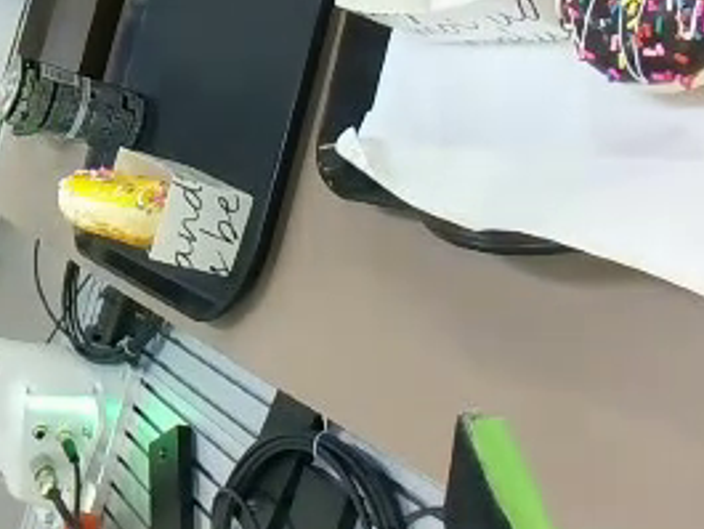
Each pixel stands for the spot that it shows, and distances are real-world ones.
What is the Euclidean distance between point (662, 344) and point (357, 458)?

About 37.7 cm.

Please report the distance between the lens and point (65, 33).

92.8 cm, roughly.

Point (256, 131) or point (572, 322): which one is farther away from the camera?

Point (256, 131) is the farther one.

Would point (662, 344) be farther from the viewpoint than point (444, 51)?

No

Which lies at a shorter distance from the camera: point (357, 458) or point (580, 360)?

Point (580, 360), it seems.

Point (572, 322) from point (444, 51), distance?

~13.9 cm

